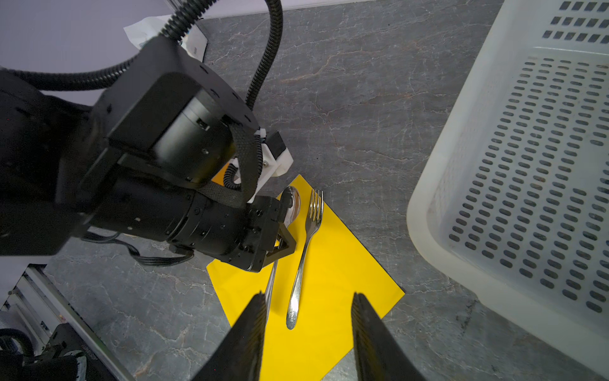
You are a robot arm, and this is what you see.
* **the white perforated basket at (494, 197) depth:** 0.238 m.
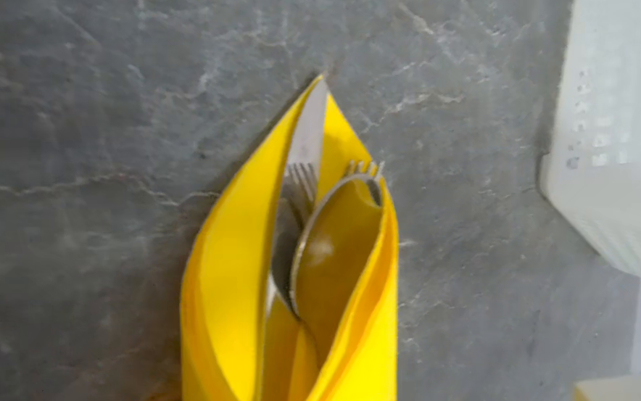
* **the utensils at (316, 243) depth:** 0.150 m.
